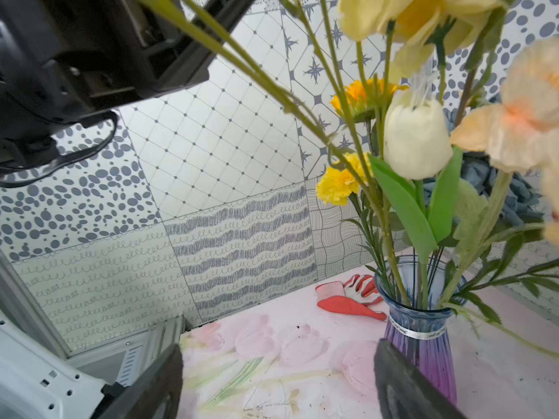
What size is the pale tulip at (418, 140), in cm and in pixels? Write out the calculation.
Physical size ≈ 4.3 cm
Edge pixels: (417, 179), (419, 105)
Size in the image = √((419 − 417)² + (179 − 105)²) = 74 px
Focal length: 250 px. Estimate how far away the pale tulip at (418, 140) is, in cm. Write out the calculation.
Distance from the camera = focal length × physical size / size in the image = 250 × 4.3 / 74 = 14.5 cm
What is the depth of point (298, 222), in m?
0.656
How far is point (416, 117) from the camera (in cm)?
14.3
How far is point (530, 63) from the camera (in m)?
0.116
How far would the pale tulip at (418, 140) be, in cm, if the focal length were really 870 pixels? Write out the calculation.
Distance from the camera = focal length × physical size / size in the image = 870 × 4.3 / 74 = 50.6 cm
